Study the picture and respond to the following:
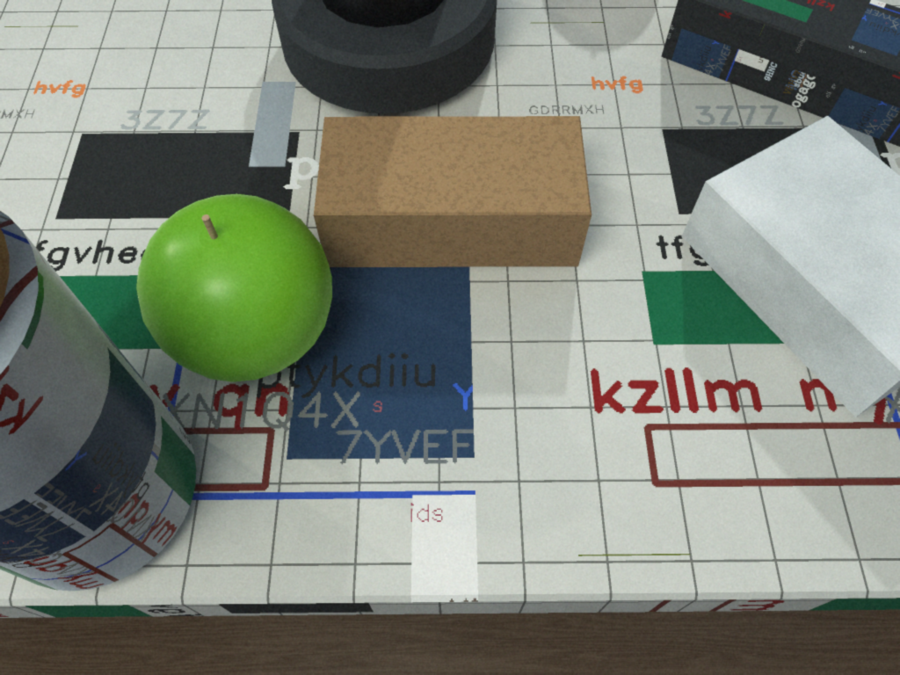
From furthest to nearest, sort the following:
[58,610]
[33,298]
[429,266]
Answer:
[429,266] > [58,610] > [33,298]

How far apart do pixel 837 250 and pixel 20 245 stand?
0.884 feet

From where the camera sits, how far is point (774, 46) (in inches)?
13.90

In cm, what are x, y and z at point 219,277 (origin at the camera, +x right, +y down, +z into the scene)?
(-7.7, -2.0, 24.9)

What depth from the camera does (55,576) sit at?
23.6 centimetres

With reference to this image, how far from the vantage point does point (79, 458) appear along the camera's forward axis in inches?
7.74

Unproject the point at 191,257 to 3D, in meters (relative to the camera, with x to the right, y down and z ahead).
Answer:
(-0.087, -0.027, 0.252)

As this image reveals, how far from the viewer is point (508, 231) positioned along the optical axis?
0.304 meters

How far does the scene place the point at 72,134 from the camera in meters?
0.365

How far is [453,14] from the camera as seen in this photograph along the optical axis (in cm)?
35.2

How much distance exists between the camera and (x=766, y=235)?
28.8 cm

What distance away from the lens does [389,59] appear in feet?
1.113

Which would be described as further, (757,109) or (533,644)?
(533,644)

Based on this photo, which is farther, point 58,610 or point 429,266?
point 429,266

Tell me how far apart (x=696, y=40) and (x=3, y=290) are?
1.092 ft

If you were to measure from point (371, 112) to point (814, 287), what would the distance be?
218mm

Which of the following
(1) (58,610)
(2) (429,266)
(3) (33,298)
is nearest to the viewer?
(3) (33,298)

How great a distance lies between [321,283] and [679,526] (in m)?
0.157

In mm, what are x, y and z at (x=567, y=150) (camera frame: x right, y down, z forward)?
(48, -77, 310)

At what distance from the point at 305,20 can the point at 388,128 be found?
0.080 meters

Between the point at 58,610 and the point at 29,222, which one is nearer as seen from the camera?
the point at 58,610

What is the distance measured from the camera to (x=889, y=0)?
412mm

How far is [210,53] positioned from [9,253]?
0.848ft
